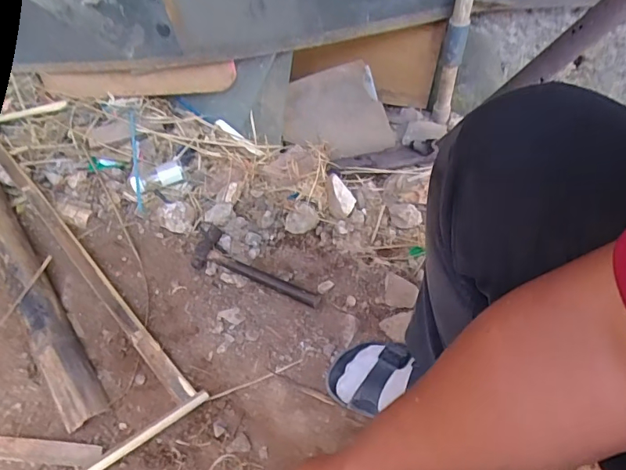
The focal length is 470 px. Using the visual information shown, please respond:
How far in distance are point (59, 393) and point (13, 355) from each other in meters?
0.128

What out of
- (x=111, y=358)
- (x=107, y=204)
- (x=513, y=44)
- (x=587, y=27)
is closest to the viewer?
(x=587, y=27)

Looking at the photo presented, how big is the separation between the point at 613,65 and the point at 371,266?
0.519 m

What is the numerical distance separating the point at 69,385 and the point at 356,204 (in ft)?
1.742

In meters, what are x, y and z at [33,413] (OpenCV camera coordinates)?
(-0.397, 0.253, 0.668)

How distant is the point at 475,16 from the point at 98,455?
863 mm

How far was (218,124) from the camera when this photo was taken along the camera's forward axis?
0.927m

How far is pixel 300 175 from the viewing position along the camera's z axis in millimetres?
850

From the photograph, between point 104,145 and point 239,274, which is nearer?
point 239,274

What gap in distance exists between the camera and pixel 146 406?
2.178 feet

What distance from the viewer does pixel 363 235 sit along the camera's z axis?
2.694 ft

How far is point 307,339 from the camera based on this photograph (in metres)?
0.716

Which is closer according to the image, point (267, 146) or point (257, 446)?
point (257, 446)

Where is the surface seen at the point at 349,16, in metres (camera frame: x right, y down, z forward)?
(0.061, -0.363, 0.783)

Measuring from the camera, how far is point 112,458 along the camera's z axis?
0.614 meters

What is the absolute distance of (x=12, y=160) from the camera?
2.896 feet

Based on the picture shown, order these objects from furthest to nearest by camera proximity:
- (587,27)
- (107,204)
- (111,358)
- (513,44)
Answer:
(107,204) > (513,44) > (111,358) > (587,27)

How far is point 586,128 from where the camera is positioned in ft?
1.103

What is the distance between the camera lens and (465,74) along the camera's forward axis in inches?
33.64

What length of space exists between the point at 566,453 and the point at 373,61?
732 mm

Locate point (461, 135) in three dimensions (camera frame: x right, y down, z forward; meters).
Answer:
(0.110, -0.074, 0.349)

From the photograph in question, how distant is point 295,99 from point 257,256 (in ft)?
1.008

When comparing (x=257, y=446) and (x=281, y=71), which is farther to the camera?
(x=281, y=71)
